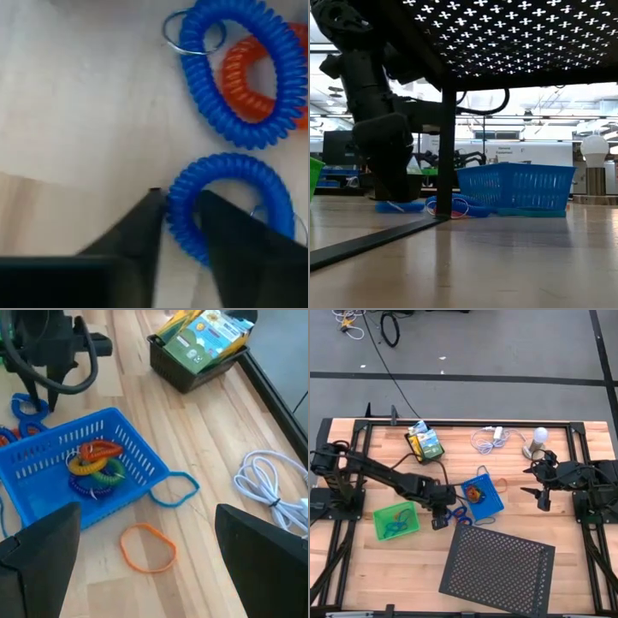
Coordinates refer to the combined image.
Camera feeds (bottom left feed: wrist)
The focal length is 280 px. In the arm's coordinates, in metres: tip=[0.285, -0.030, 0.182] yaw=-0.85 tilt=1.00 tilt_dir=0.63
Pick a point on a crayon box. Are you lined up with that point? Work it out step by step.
Crayon box: at (204, 342)
Where the gripper would land, going straight down: (109, 604)
Offset right in the picture ≈ 0.122 m
Offset up in the picture ≈ 0.354 m
Picture right, in the arm's axes = (cos(yaw), sin(yaw)) = (cos(-0.85), sin(-0.85)) = (0.660, -0.751)
Picture up, in the arm's axes = (-sin(yaw), cos(yaw)) = (0.751, 0.660)
Move = offset right * picture right + offset up * picture up = 0.122 * (0.660, -0.751) + 0.354 * (0.751, 0.660) = (0.346, 0.142) m
New position = tip + move = (0.285, -0.030) + (0.346, 0.142) = (0.631, 0.112) m
Length of the move = sqrt(0.346^2 + 0.142^2) = 0.374 m
Lined up (within 0.02 m)? 0.374 >= 0.02, so no
